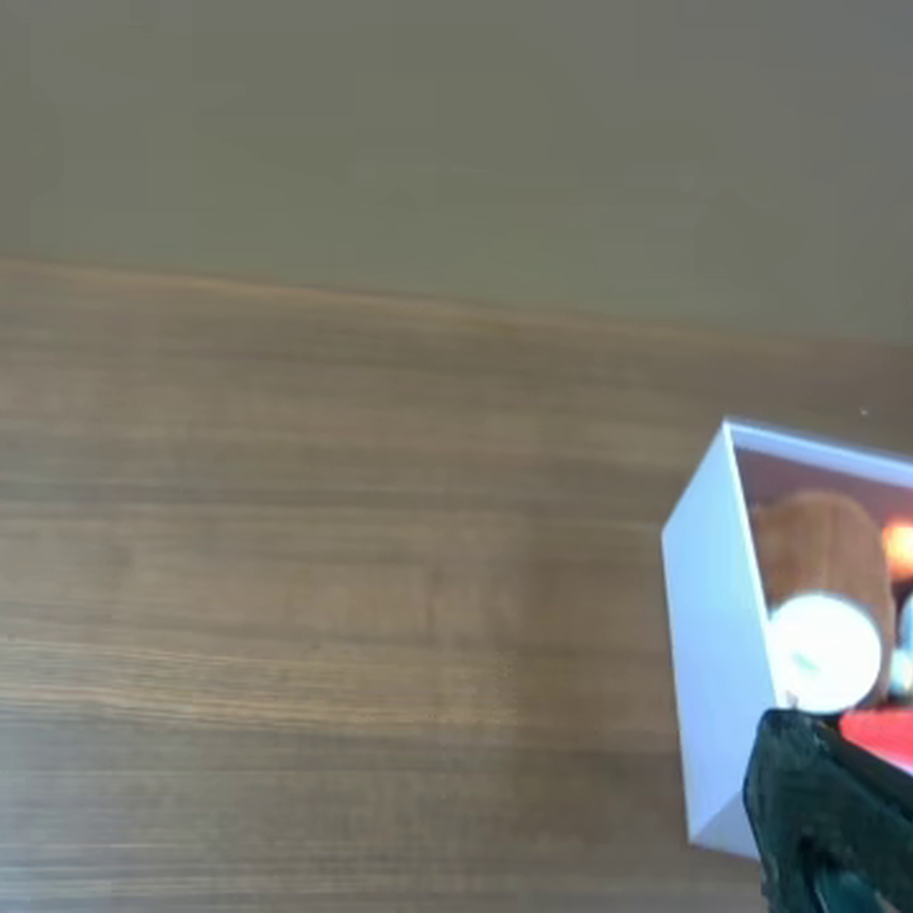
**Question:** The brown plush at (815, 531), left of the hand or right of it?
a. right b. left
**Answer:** a.

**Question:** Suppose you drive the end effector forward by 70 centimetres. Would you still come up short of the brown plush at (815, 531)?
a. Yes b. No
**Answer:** b.

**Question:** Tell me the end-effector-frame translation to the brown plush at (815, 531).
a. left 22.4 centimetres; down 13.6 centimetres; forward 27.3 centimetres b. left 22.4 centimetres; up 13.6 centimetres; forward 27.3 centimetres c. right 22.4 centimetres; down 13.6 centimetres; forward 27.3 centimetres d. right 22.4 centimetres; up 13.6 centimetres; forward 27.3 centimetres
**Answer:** c.

